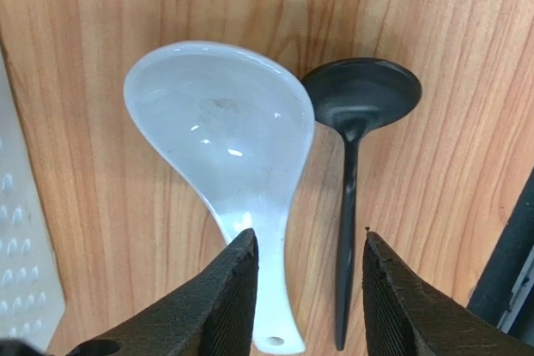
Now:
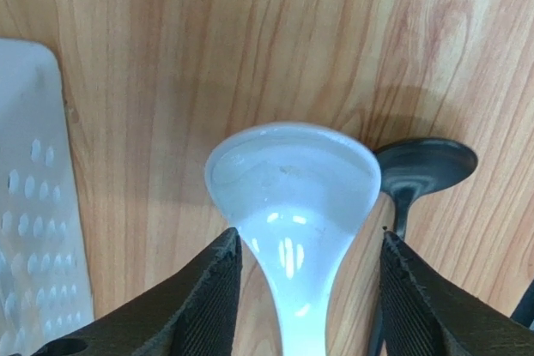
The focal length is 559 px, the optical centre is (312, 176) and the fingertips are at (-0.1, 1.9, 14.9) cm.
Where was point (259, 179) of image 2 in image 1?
[185, 109]
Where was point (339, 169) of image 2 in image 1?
[266, 95]
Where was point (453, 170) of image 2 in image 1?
[399, 98]
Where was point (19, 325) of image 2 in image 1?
out of view
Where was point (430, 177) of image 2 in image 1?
[376, 107]
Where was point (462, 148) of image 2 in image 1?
[404, 72]
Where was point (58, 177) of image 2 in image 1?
out of view
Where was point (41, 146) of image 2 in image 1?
out of view
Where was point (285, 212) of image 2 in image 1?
[220, 147]
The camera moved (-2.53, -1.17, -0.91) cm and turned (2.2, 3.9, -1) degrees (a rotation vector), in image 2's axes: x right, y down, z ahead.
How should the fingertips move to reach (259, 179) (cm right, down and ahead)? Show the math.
In image 1: (185, 109)
Lens distortion: small
With the camera's turn undone = (185, 109) rotated by (-2.2, -3.9, 1) degrees = (146, 127)
Disparity in x = 146 - 259 = -113 px
Pixels from centre = 146 - 312 = -166 px
Depth = (focal length × move right - pixels from centre × move ahead) / disparity = (559 × (-2.53) - (-166) × (-0.91)) / (-113) = (-1414.27 - 151.06) / (-113) = -1565.33 / (-113) = 13.9 cm
Right of the camera = (x - centre x) × depth / focal length = (259 - 312) × 13.9 / 559 = -1.3 cm
Down from the camera = (y - centre y) × depth / focal length = (179 - 176) × 13.9 / 559 = 0.1 cm
From the fingertips = (right, down, depth) - fingertips = (-1.3, 0.1, 13.9) - (-0.1, 1.9, 14.9) = (-1.2, -1.8, -1.0) cm
Between the fingers? no
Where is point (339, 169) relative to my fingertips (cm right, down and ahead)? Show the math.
In image 1: (266, 95)
Lens distortion: small
With the camera's turn undone = (266, 95) rotated by (-2.2, -3.9, 1) degrees = (229, 115)
Disparity in x = 229 - 339 = -110 px
Pixels from centre = 229 - 312 = -83 px
Depth = (focal length × move right - pixels from centre × move ahead) / disparity = (559 × (-2.53) - (-83) × (-0.91)) / (-110) = (-1414.27 - 75.53) / (-110) = -1489.8 / (-110) = 13.5 cm
Right of the camera = (x - centre x) × depth / focal length = (339 - 312) × 13.5 / 559 = 0.7 cm
Down from the camera = (y - centre y) × depth / focal length = (169 - 176) × 13.5 / 559 = -0.2 cm
From the fingertips = (right, down, depth) - fingertips = (0.7, -0.2, 13.5) - (-0.1, 1.9, 14.9) = (0.8, -2.1, -1.4) cm
Between the fingers? no
